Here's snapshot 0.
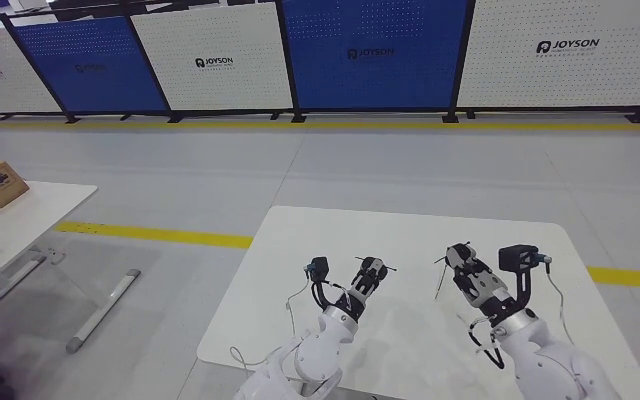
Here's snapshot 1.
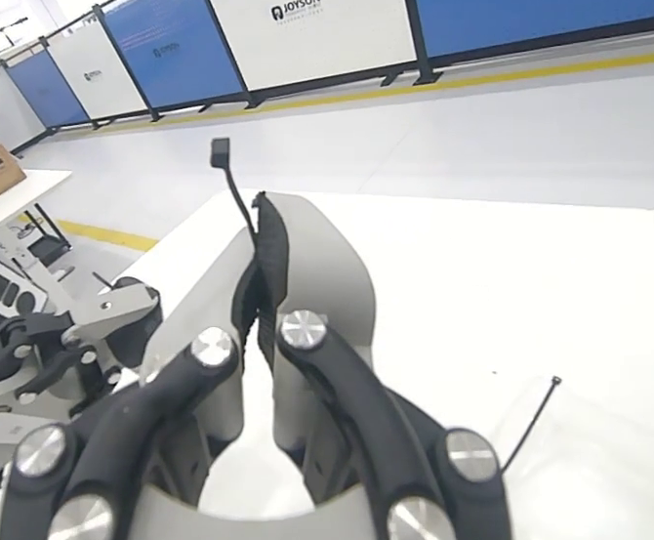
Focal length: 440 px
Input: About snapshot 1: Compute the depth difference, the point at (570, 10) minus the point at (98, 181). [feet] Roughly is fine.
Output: -4 feet
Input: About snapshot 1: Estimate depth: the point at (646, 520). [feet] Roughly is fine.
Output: 1 foot
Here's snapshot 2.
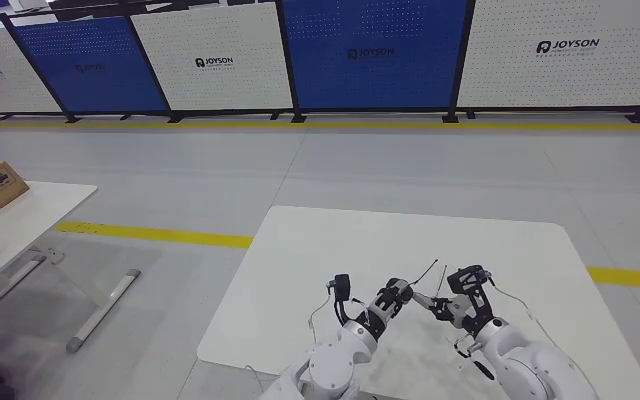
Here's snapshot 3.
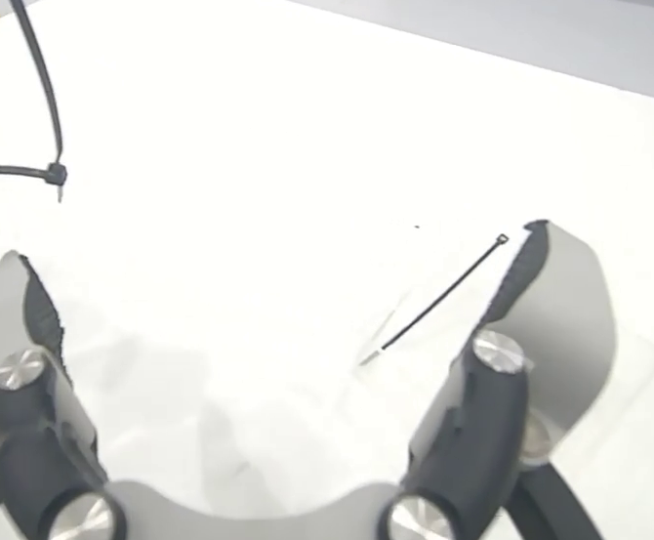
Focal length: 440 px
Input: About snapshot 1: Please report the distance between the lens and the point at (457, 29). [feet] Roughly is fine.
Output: 7 feet
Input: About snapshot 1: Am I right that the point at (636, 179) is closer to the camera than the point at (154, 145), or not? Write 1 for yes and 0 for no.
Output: 1
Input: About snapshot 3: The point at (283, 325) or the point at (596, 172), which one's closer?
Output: the point at (283, 325)
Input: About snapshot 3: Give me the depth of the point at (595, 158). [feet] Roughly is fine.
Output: 1 foot
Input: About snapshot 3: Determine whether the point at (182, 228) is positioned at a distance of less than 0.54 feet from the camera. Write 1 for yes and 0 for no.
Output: 0
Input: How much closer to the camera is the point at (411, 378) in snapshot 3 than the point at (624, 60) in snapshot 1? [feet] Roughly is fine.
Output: 5 feet
